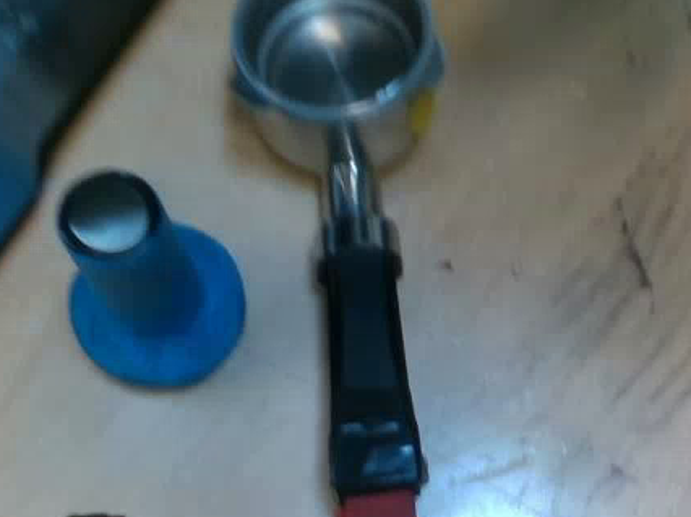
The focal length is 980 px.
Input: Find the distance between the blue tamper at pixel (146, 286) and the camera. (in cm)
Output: Approximately 25.0 centimeters
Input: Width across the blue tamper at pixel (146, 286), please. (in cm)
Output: Approximately 4.8 centimeters
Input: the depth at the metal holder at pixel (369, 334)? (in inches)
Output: Approximately 11.0 inches
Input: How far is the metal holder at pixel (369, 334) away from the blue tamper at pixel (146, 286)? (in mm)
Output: Approximately 63 millimeters
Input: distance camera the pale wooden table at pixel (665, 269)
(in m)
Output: Approximately 0.316 meters
